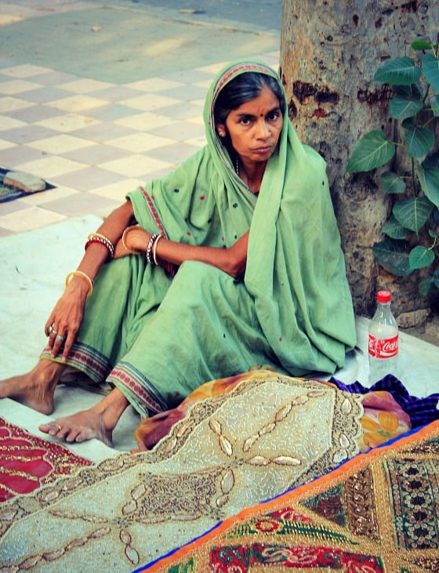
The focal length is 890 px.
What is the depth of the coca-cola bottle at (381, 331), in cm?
352.0
